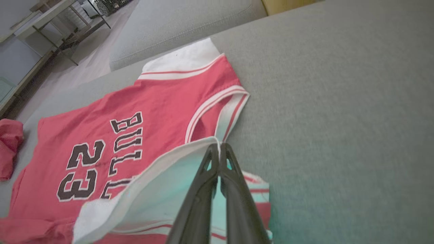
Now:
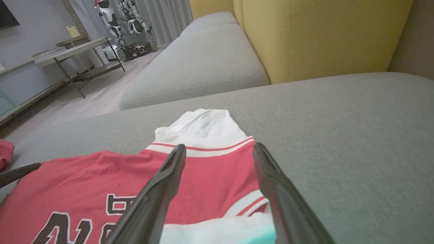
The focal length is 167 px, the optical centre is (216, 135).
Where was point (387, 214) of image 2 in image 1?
[370, 140]
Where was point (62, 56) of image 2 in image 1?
[40, 22]
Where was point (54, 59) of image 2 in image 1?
[33, 27]
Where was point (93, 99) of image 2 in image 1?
[86, 65]
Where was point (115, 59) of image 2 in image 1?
[97, 15]
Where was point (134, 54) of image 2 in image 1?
[116, 5]
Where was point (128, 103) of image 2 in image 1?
[118, 63]
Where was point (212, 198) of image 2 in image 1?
hidden
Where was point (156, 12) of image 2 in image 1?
out of view
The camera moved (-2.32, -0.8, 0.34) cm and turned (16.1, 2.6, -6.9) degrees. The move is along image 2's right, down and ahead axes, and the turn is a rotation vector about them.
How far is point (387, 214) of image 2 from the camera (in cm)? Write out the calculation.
Match in image 1: (370, 140)
Lens distortion: too large to triangulate
Estimated depth ≈ 14.1 cm
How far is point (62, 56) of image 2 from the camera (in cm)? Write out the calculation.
Match in image 1: (40, 22)
Lens distortion: too large to triangulate
Estimated depth ≈ 161.2 cm
